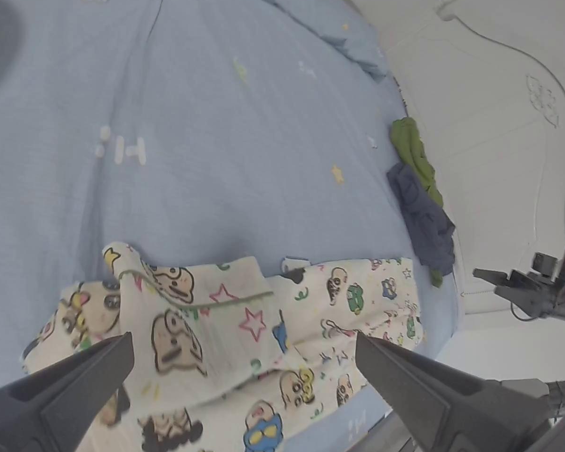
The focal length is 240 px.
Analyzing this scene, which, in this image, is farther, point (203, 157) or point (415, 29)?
point (415, 29)

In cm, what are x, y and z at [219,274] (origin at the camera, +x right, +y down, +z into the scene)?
(-5.3, 4.2, 20.5)

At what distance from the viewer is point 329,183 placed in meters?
0.385

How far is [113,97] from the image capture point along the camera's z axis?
0.593ft

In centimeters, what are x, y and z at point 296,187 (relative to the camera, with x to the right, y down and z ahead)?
(1.9, -5.1, 32.6)

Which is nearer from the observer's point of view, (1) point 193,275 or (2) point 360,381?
(1) point 193,275

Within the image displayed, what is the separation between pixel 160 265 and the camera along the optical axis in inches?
7.21

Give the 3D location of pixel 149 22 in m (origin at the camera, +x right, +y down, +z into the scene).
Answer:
(-0.163, -0.267, 0.227)

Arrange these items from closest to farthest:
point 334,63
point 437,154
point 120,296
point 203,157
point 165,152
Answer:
point 120,296 < point 165,152 < point 203,157 < point 334,63 < point 437,154

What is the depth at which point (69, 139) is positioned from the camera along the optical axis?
0.148 metres

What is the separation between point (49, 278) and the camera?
122 millimetres

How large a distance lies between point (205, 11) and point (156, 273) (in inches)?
16.33

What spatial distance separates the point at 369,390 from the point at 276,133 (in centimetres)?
40.9

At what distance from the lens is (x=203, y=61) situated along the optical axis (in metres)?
0.272

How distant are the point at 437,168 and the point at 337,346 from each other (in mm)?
966

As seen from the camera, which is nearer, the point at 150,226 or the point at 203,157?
the point at 150,226

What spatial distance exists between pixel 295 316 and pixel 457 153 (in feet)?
3.287

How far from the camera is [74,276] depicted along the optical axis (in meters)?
0.135

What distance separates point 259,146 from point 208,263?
163 mm

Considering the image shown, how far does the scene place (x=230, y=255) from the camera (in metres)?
0.232

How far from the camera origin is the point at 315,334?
0.259 m

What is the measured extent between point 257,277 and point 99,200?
15.1 cm

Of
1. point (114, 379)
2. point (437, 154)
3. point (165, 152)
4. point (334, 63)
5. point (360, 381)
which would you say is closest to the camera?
point (114, 379)
